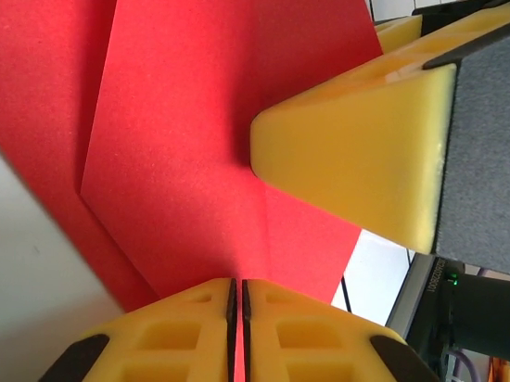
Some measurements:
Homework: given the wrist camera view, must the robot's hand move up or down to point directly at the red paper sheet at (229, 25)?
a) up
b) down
a
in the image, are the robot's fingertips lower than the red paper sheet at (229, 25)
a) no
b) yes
b
